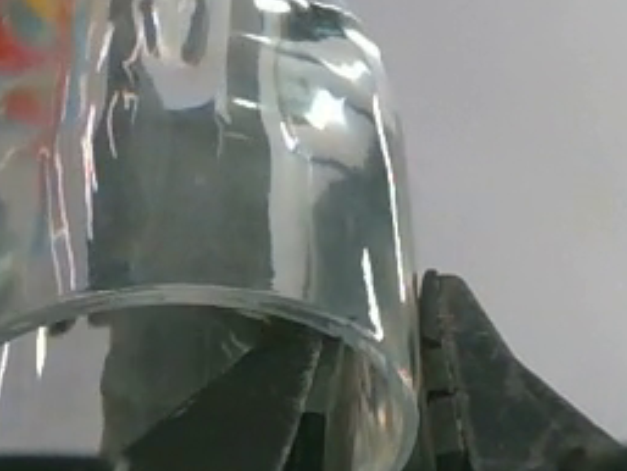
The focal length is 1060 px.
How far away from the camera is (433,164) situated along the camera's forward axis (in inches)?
31.61

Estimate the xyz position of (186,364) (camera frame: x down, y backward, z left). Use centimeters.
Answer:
(1.5, -12.9, 1.5)

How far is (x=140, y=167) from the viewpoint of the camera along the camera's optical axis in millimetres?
130

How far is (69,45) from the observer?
14.1 centimetres

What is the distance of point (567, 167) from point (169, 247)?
2.389 feet

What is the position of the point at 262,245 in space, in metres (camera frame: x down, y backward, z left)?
(0.001, -0.127, 0.006)

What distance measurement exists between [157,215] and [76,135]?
17 millimetres

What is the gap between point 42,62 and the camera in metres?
0.14

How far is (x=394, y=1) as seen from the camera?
2.535 feet

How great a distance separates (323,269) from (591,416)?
785mm

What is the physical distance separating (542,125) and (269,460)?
29.79 inches

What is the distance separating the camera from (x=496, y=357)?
0.11 metres

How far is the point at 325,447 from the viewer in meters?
0.09

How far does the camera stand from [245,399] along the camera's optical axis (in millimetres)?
96

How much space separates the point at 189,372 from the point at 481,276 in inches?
28.14

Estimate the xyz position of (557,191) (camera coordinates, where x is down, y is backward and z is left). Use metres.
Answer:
(-0.035, -0.820, -0.194)

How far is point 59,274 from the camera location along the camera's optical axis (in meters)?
0.13

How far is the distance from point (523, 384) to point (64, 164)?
65 millimetres
